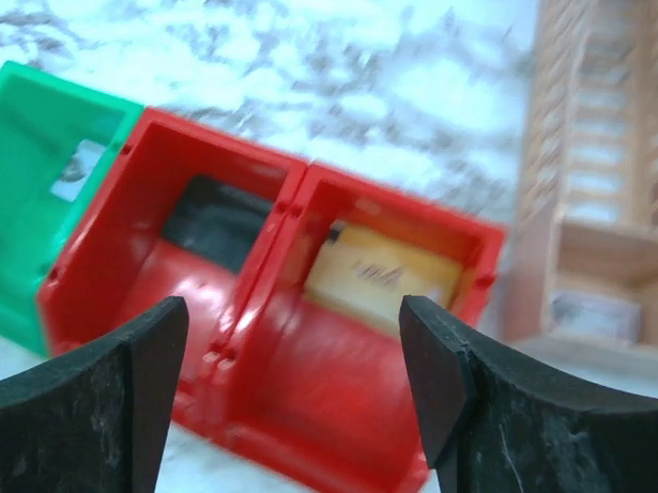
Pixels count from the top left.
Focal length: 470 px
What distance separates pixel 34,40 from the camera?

It's roughly 431 mm from the lens.

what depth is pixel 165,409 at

The depth is 124 mm.

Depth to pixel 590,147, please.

Pixel 590,147 sits about 351 mm away.

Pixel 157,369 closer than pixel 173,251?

Yes

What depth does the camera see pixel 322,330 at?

Roughly 323 mm from the viewpoint.

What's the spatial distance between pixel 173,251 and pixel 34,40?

It's about 272 mm.

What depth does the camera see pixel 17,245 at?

362 mm.

